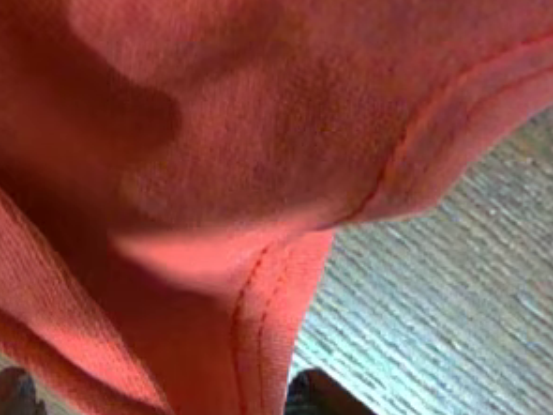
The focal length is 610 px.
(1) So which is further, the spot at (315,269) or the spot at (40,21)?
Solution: Depth comparison of the spot at (315,269) and the spot at (40,21): the farther is the spot at (315,269).
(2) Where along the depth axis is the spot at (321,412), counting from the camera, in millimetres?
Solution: The spot at (321,412) lies at roughly 87mm from the camera.
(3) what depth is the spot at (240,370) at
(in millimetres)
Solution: The photo places the spot at (240,370) at a depth of 101mm.
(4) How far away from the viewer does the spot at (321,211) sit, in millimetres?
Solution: Relative to the camera, the spot at (321,211) sits at a depth of 91mm.
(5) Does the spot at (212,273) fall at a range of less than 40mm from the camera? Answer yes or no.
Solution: No.
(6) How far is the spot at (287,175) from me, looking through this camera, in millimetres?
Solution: In camera coordinates, the spot at (287,175) has a depth of 87mm.
